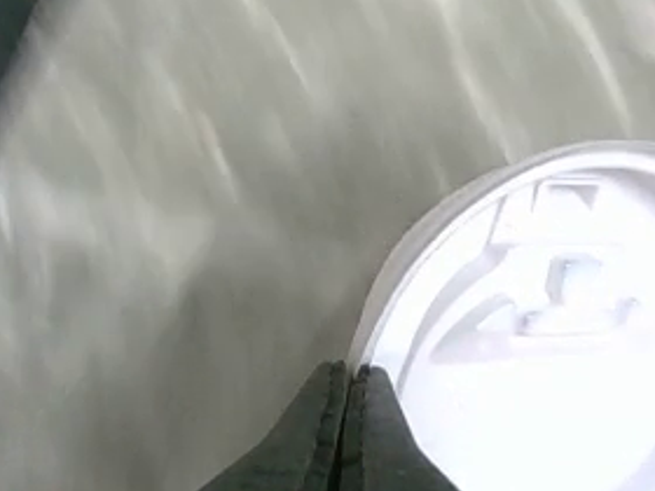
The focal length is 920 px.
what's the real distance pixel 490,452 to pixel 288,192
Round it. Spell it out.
seven centimetres
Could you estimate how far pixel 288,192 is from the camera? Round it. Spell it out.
twenty-one centimetres
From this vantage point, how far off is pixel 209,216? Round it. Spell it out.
twenty centimetres
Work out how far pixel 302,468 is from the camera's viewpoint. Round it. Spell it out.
ten centimetres
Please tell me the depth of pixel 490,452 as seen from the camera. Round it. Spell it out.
seventeen centimetres
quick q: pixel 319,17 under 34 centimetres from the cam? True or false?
true
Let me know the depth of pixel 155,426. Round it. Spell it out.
twenty-two centimetres
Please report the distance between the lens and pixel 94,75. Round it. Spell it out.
nineteen centimetres
